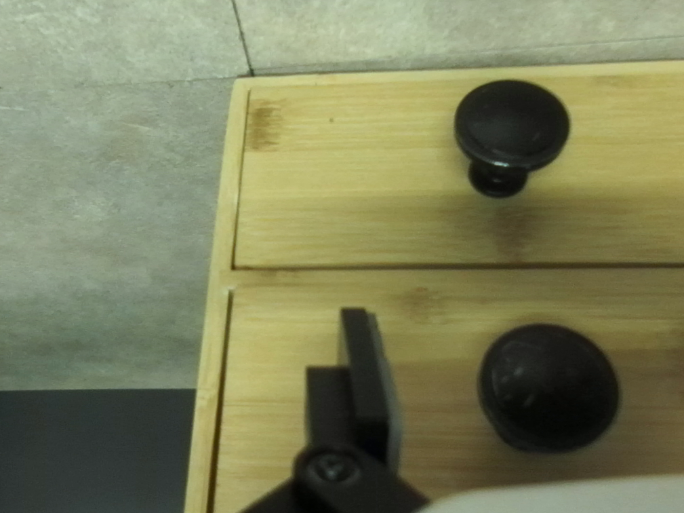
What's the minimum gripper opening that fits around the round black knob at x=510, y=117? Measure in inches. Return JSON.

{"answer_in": 1}

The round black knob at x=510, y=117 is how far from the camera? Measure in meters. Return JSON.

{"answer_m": 0.20}

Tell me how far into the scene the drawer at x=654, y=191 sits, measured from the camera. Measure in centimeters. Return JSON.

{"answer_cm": 21}

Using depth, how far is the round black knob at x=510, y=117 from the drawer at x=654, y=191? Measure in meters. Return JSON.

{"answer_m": 0.05}

